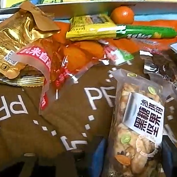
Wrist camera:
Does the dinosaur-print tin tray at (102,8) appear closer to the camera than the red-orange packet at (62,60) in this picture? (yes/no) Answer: no
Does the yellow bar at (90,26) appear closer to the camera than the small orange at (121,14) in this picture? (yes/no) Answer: yes
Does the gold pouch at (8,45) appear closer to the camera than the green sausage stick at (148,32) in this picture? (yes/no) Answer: yes
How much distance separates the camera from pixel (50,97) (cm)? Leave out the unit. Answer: 19.6
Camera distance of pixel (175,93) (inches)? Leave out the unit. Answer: 8.8
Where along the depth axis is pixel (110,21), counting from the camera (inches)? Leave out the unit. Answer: 9.4
